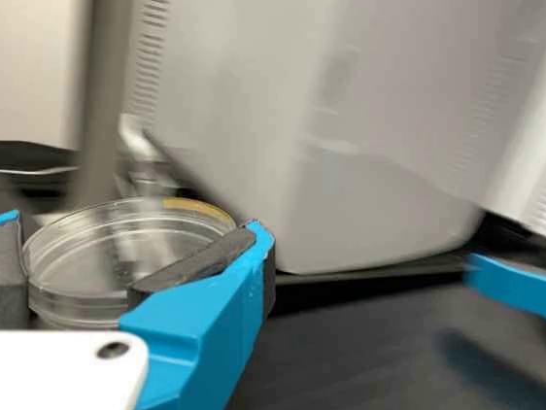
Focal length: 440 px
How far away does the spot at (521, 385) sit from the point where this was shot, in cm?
27 cm from the camera.
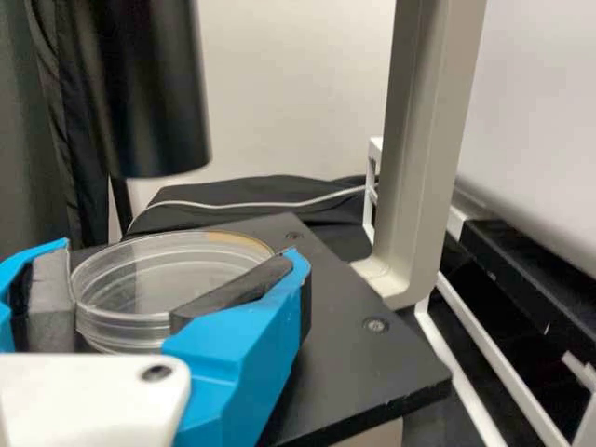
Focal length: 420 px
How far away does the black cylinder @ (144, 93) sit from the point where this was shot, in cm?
14 cm from the camera.
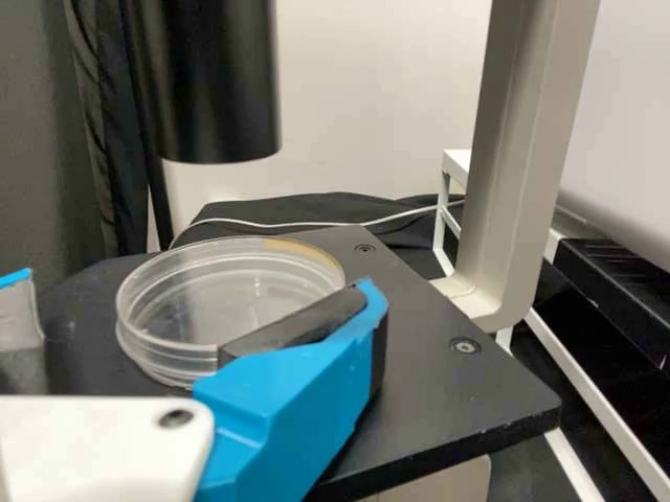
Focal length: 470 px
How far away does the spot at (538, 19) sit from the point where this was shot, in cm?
19 cm from the camera.
